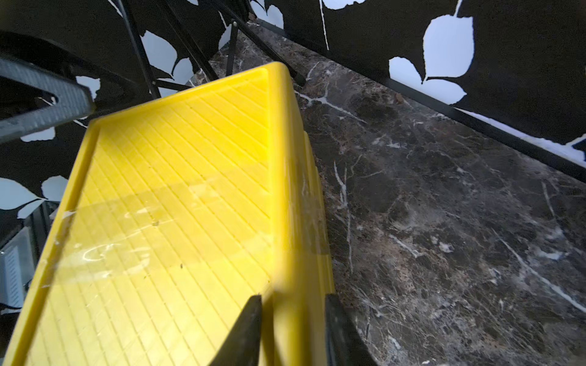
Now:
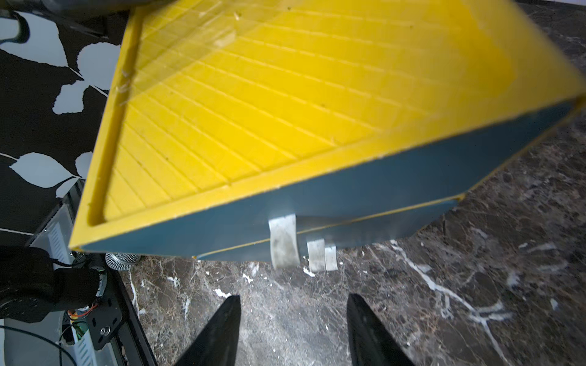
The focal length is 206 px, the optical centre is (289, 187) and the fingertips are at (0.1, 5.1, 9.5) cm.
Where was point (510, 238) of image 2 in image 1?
[417, 353]
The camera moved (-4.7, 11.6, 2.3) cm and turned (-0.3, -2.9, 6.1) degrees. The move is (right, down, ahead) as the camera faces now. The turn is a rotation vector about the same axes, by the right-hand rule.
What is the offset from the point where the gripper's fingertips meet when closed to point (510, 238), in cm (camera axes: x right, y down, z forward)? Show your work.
Match in image 1: (417, 353)
Lens distortion: small, but non-square pixels can throw off triangulation
Depth by eye ≈ 21.3 cm
Right of the camera ≈ 23.0 cm
Down from the camera ≈ 4.9 cm
Offset = (right, down, depth) − fingertips = (23.0, 4.9, 21.3) − (0.1, 5.1, 9.5) = (22.9, -0.2, 11.8) cm
Would closing now pinch that exact spot? no
